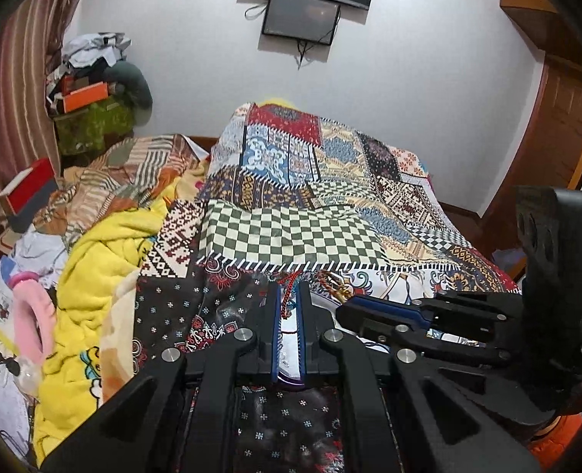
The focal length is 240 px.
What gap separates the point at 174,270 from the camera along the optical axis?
25.0 cm

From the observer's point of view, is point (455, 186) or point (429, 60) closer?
point (429, 60)

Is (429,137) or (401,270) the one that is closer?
(401,270)

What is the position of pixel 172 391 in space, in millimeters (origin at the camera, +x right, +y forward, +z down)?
(-35, 52, 46)

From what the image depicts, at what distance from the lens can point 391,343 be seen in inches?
4.27

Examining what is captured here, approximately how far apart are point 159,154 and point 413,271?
0.926 metres

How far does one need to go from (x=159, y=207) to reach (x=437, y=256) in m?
0.545

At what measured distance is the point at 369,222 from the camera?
0.386 meters

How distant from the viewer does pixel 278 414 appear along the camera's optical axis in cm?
15.9

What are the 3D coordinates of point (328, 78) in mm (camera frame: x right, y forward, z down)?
(229, 1175, -950)

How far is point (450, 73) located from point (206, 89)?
1652mm

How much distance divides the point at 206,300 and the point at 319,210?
0.955 ft

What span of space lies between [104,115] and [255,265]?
1.386 meters

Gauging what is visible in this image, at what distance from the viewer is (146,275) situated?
0.240 meters

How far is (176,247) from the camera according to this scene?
0.281 meters

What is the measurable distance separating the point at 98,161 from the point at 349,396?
1115 millimetres

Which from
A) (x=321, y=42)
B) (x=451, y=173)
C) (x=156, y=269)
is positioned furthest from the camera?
(x=451, y=173)

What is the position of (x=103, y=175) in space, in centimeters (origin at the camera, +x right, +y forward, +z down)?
(-63.6, 58.8, -20.2)

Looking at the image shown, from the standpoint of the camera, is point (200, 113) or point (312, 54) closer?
point (312, 54)

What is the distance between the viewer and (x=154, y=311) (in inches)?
8.65

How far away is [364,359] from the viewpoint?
66 millimetres

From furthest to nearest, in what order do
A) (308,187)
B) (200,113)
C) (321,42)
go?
(200,113), (321,42), (308,187)

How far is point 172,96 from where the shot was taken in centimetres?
118.6
